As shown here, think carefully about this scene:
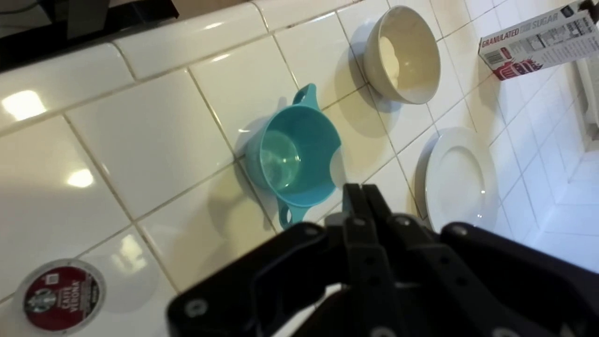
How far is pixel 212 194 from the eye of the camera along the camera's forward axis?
1.094ft

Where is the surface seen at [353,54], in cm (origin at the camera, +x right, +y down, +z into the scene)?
(7.0, -15.3, 45.7)

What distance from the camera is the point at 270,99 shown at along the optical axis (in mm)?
378

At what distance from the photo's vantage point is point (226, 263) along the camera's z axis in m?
0.337

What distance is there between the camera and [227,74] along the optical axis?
0.351 meters

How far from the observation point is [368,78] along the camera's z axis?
45.6 cm

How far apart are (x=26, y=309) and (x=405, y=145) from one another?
1.501ft

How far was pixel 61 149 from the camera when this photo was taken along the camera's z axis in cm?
26.5

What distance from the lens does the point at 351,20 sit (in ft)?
1.510

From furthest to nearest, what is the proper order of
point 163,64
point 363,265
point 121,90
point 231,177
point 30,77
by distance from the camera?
point 231,177 → point 163,64 → point 121,90 → point 30,77 → point 363,265

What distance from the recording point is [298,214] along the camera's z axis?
1.034 ft

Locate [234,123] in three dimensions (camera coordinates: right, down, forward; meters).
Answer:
(-0.068, -0.046, 0.352)

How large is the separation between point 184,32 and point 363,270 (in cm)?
31.1

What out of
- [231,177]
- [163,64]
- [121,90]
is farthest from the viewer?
[231,177]

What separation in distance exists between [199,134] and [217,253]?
0.116m

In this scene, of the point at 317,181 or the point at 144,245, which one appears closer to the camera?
the point at 144,245

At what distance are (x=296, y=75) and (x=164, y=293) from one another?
268mm

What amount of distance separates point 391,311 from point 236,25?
34.9cm

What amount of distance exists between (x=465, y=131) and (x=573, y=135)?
23.03 inches

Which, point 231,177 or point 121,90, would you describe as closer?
point 121,90

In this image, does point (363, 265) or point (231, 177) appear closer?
point (363, 265)

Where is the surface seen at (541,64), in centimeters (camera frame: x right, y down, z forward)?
(44.2, -19.1, 63.1)

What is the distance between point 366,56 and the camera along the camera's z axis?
0.434 metres
